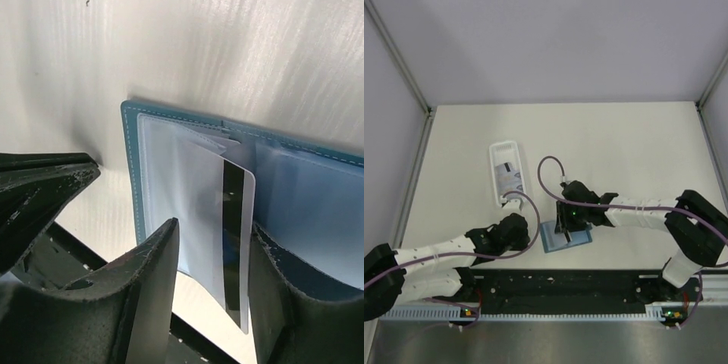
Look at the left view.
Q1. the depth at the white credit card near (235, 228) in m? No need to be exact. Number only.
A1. 0.14

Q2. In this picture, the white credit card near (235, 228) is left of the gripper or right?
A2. right

